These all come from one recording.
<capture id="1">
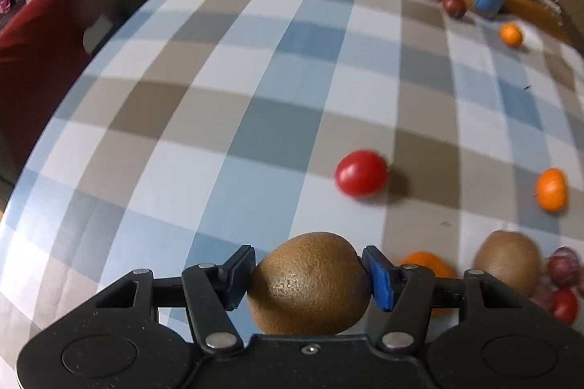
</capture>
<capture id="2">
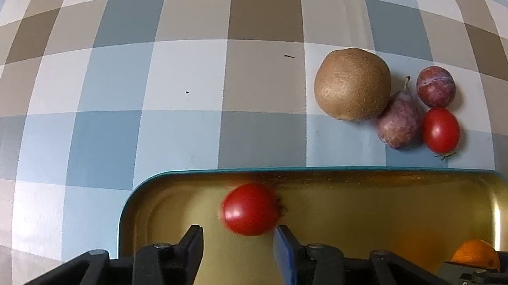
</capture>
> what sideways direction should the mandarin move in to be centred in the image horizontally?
Left
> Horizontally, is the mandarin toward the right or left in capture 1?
Right
